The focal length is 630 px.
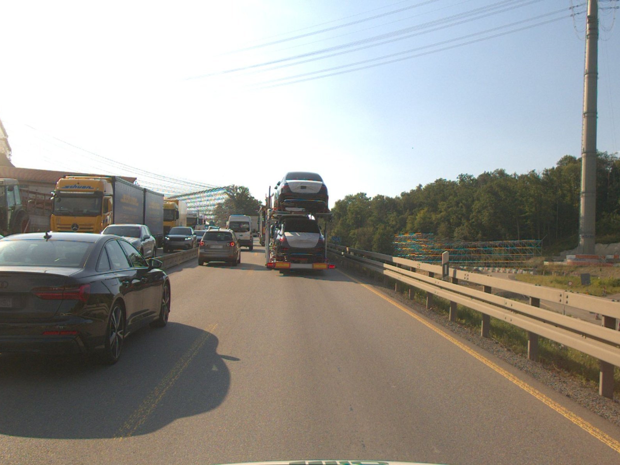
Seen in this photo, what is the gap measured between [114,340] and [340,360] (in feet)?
8.62

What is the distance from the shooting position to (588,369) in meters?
7.78

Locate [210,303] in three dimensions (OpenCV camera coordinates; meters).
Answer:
(-2.11, 1.44, 13.31)

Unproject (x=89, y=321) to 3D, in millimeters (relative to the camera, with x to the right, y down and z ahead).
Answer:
(-2128, 814, 6028)

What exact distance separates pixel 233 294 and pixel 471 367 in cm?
867

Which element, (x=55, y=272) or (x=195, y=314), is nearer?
(x=55, y=272)

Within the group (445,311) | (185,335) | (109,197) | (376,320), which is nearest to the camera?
(185,335)

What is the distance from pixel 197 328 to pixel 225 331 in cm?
59

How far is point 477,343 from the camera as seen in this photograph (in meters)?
8.90

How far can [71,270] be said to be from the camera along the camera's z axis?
6192 millimetres

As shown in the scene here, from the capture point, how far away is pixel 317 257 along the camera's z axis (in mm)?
24600

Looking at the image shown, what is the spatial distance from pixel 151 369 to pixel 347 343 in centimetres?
287

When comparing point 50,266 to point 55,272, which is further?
point 50,266

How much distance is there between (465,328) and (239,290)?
702cm

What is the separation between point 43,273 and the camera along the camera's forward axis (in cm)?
586

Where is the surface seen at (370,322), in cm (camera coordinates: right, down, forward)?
(105, 150, 1096)

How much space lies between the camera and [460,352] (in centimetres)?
821

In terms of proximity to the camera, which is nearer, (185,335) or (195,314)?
(185,335)

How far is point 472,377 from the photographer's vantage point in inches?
269

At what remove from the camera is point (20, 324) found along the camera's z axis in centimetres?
536

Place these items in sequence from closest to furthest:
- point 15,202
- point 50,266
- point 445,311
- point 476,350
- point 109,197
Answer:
point 50,266, point 476,350, point 445,311, point 15,202, point 109,197

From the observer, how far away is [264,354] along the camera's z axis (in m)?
7.84

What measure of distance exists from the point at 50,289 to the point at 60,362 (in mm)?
629
